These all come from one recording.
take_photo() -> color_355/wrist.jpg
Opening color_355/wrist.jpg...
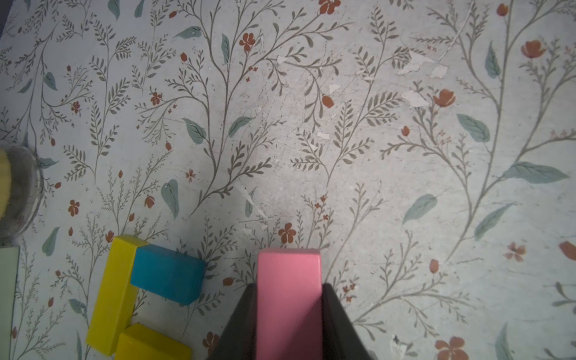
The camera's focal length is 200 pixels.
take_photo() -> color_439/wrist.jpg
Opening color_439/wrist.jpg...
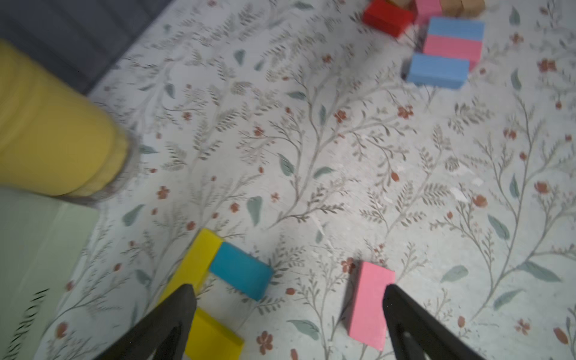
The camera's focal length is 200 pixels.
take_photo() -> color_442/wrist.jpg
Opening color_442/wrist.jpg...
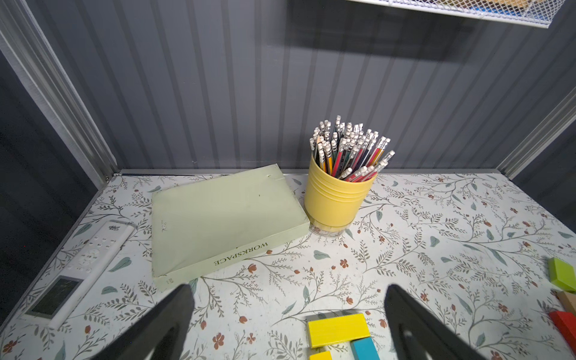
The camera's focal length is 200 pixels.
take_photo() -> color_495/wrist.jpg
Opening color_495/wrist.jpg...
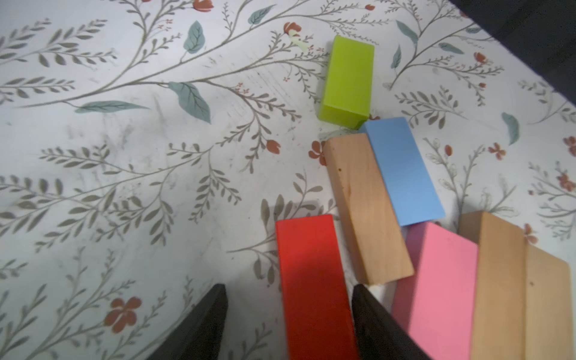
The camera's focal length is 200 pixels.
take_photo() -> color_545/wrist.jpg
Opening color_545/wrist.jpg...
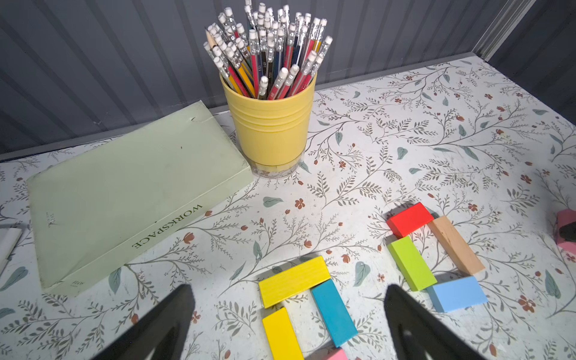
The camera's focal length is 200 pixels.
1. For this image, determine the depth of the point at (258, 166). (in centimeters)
31.6 centimetres.
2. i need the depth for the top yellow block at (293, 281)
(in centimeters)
25.6 centimetres.
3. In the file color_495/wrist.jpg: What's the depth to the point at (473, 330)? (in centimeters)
9.2 centimetres.
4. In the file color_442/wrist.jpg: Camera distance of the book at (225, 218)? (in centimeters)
38.1 centimetres.
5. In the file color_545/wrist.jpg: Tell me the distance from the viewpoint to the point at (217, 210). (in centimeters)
31.7 centimetres.
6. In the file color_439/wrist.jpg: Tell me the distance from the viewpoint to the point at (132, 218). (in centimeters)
25.4 centimetres.
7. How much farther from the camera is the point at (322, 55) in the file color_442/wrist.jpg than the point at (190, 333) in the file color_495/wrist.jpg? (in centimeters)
34.8 centimetres.
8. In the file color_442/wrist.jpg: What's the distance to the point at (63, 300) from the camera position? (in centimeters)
28.7 centimetres.
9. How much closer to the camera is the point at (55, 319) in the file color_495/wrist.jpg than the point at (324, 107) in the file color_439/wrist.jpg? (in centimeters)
17.2 centimetres.
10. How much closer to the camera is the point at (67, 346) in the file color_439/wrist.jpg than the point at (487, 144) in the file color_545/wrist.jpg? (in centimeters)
17.3 centimetres.
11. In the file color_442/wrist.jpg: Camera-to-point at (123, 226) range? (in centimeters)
37.6 centimetres.
